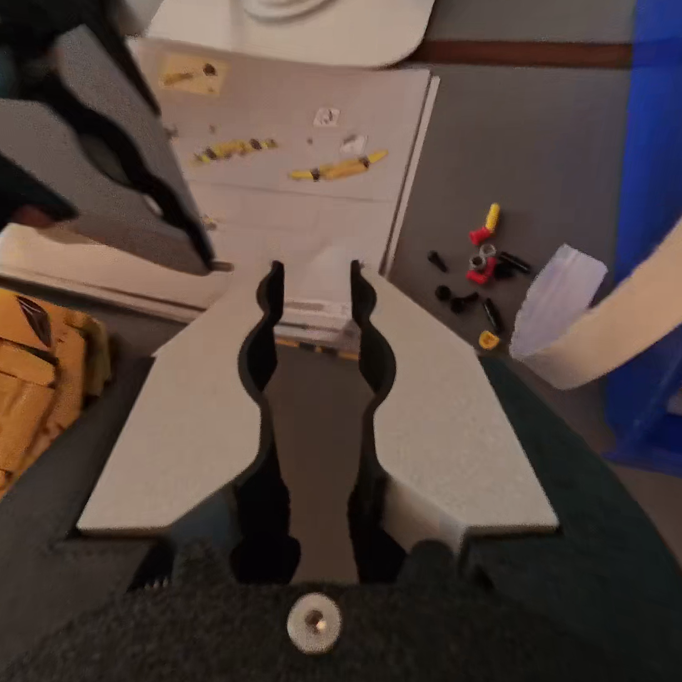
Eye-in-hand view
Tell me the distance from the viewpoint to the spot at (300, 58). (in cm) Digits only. 30.1
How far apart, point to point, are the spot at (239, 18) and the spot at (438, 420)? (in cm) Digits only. 37.3
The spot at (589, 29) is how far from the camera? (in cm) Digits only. 26.6
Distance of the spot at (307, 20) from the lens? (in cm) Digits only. 31.1
